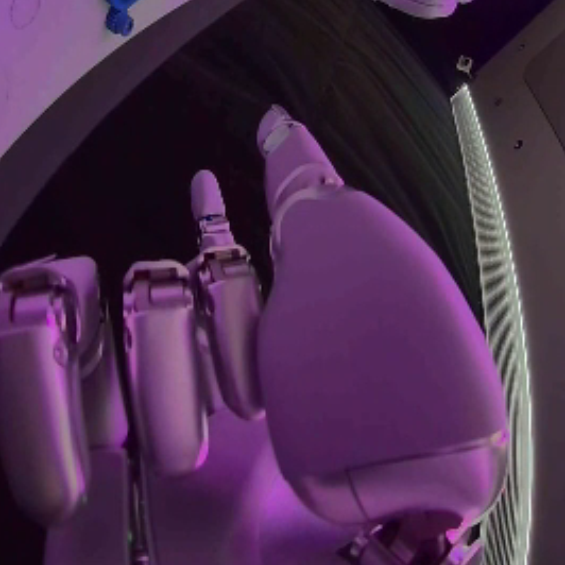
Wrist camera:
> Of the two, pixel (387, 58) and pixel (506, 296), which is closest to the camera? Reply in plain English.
Out of pixel (387, 58) and pixel (506, 296), closest to the camera is pixel (506, 296).
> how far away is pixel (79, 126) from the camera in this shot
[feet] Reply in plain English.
The distance between the camera and pixel (79, 126) comes out to 0.9 feet.
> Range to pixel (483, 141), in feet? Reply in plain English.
The depth of pixel (483, 141) is 6.3 feet.
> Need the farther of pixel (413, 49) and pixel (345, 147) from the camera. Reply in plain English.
Of pixel (413, 49) and pixel (345, 147), the one sitting further away is pixel (413, 49).
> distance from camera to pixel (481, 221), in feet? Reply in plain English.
Pixel (481, 221) has a depth from the camera of 5.5 feet.
